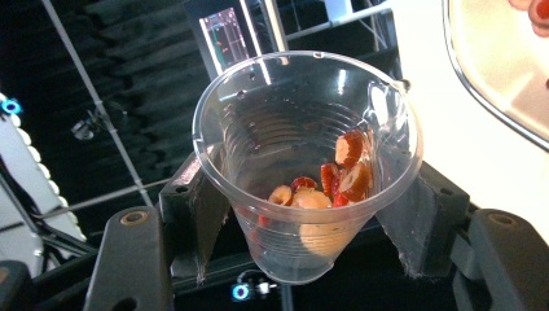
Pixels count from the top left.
Operator: Of the two, the spot at pixel (140, 57) and the spot at pixel (53, 172), which is closest to the camera?
Robot: The closer one is the spot at pixel (140, 57).
Operator: Find the distance between the spot at pixel (237, 18) and the spot at pixel (140, 57).
Robot: I'd say 0.77 m.
Operator: I want to know how far the spot at pixel (82, 185) is from the camera.
Robot: 2.34 m from the camera.
Operator: camera to the spot at pixel (35, 18) distance pls
Robot: The spot at pixel (35, 18) sits about 1.93 m away.
